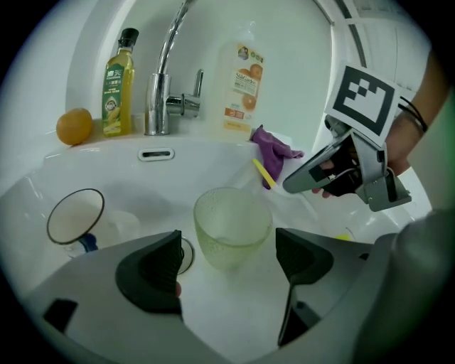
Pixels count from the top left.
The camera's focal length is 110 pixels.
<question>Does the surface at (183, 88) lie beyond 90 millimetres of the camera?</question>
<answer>yep</answer>
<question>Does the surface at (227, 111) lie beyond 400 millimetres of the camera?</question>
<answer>nope</answer>
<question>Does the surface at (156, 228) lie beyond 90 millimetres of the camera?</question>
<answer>yep</answer>
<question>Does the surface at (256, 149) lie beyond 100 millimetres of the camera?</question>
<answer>yep</answer>
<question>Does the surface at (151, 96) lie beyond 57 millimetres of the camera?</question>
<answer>yep</answer>
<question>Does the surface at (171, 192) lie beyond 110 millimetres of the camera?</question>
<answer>yep</answer>
